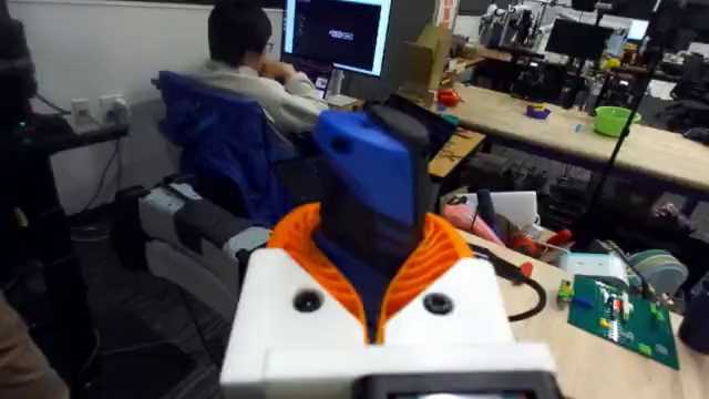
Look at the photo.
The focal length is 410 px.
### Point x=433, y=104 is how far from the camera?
2.35 m

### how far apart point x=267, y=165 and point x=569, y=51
4.60 m

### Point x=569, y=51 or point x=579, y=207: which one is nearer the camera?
point x=579, y=207

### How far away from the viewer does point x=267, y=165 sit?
1.48 m

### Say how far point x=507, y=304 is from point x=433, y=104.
1.81 m

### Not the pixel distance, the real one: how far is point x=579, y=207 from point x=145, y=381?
2.38 m

